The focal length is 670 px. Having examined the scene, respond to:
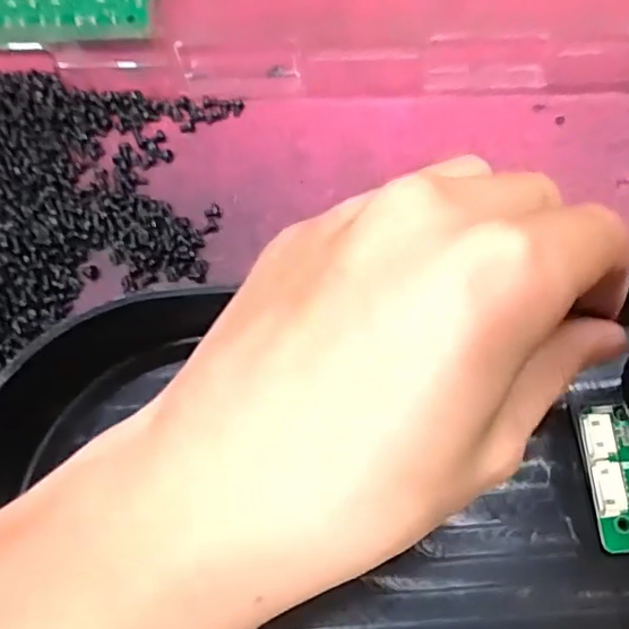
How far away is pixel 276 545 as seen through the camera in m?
0.12

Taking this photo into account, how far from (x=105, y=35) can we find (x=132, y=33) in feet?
0.04

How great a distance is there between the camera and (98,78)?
0.29 m

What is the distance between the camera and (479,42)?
0.27 meters

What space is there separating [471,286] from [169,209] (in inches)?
6.94

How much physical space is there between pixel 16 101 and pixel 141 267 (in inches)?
3.47

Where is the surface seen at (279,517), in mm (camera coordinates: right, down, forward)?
(-6, 38, 125)

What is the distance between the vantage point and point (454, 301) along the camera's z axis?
12.0 centimetres

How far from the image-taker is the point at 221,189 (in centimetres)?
27.3

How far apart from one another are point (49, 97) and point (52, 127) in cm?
1.2

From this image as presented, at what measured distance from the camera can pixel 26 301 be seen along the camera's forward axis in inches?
9.90

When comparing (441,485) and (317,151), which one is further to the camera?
(317,151)

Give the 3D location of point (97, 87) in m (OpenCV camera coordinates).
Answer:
(-0.088, -0.092, 0.288)

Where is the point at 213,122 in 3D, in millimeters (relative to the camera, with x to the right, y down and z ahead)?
(-41, -78, 285)

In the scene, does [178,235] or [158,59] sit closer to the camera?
[178,235]

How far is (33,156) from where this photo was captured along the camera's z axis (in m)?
0.28

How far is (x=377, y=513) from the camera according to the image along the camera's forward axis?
0.411ft

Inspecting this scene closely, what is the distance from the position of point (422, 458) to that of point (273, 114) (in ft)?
0.64

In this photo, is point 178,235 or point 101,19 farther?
point 101,19

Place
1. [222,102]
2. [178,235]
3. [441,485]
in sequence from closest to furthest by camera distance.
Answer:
[441,485] < [178,235] < [222,102]

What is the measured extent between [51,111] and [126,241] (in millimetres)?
65

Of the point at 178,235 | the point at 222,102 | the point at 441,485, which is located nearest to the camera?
the point at 441,485

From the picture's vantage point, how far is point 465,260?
0.12 m
